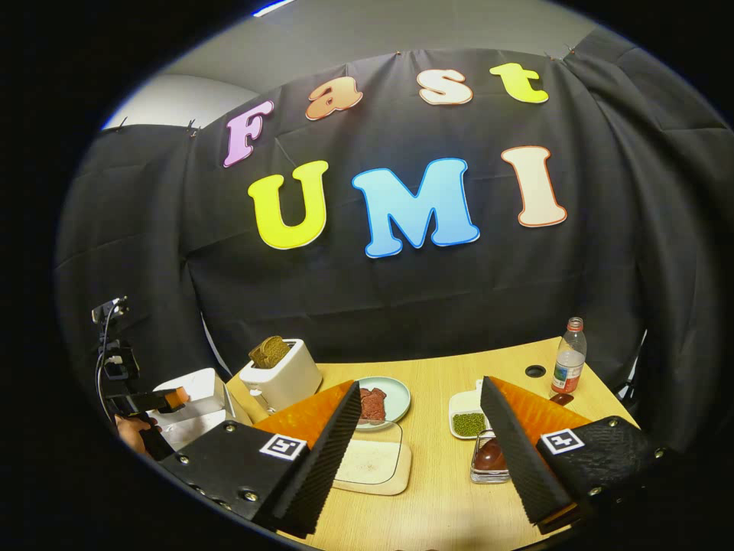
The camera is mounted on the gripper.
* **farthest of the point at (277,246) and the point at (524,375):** the point at (277,246)
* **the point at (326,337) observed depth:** 81 cm
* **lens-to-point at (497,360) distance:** 55 cm
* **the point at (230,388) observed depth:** 66 cm
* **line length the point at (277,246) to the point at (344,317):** 34 cm
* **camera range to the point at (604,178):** 45 cm
